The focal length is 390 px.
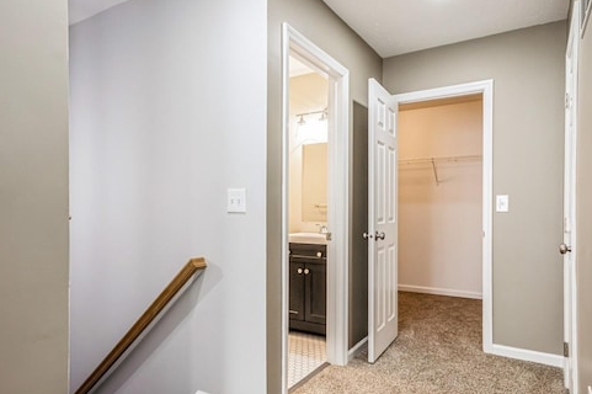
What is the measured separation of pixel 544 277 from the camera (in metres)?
2.86

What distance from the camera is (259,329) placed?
1987 mm

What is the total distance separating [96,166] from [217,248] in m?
1.28

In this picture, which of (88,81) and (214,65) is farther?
(88,81)

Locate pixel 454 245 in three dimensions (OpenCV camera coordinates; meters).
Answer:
(2.06, 0.64, 5.06)

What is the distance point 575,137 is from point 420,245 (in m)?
3.43

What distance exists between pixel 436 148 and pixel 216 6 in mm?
3818

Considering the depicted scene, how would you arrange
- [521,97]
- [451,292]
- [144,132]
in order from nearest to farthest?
[144,132]
[521,97]
[451,292]

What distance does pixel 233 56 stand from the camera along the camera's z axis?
6.94 feet

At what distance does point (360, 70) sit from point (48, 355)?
2.80 metres

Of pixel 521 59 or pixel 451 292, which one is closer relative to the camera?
pixel 521 59

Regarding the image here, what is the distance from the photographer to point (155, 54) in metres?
2.46

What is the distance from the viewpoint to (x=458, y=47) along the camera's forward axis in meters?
3.23

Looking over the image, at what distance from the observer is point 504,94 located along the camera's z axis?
305 cm

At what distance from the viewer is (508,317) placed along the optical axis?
2.97 m

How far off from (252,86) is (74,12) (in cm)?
173

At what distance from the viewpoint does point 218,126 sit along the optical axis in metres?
2.16

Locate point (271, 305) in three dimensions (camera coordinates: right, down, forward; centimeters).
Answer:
(-13, 57, 202)

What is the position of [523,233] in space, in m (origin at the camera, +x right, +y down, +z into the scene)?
(1.72, 0.28, 2.95)

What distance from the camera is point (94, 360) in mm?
2743

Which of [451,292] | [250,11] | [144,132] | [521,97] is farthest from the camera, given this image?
[451,292]

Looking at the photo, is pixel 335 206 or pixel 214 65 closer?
pixel 214 65

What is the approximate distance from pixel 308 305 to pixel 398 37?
2.37 metres
